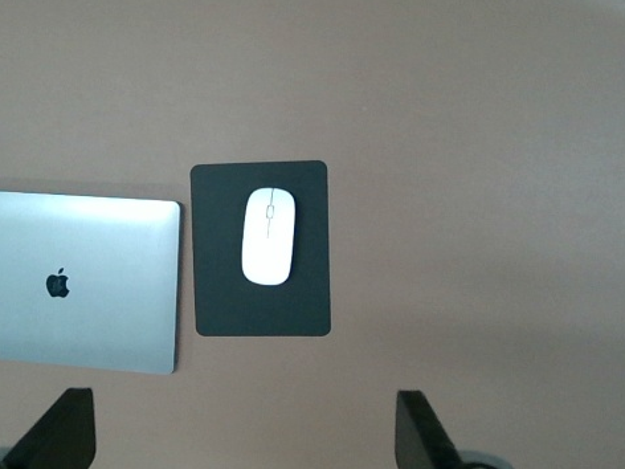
Is a mouse visible? Reply YES or NO. -> YES.
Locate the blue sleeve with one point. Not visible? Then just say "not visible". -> not visible
What's the distance to the surface at (596, 80) from the camera position (inches)? Number only. -> 23.4
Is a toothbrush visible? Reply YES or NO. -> NO.
